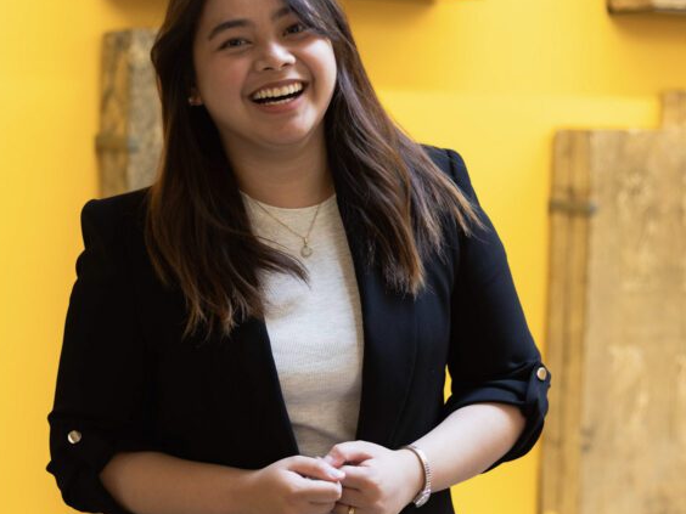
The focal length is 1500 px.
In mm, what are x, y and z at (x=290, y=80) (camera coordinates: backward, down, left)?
(-1856, -217, 65)

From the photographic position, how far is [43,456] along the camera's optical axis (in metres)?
3.49

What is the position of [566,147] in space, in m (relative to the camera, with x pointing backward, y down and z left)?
(-4.11, -0.30, -0.60)

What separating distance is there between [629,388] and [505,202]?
2.00ft

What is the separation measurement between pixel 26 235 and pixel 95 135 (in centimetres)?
29

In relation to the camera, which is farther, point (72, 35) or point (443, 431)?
point (72, 35)

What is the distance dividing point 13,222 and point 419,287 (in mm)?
1754

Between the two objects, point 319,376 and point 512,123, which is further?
point 512,123

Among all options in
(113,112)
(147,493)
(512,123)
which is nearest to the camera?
(147,493)

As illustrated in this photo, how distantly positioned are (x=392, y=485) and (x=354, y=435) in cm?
12

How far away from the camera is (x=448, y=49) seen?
4.02 m

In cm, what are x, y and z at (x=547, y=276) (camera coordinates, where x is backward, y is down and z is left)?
(-417, 5, -56)

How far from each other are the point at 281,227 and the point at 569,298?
7.46 feet

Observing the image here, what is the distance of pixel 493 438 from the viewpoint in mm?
1947

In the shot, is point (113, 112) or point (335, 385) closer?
point (335, 385)

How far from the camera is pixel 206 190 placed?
75.0 inches

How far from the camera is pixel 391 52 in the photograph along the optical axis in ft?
12.9

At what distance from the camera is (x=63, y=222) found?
3.49 meters

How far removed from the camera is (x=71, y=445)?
72.7 inches

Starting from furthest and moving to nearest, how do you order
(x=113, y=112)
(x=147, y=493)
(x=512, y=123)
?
(x=512, y=123) > (x=113, y=112) > (x=147, y=493)

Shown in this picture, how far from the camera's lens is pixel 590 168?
404 centimetres

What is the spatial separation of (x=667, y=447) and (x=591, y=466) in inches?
10.4

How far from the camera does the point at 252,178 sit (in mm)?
1950
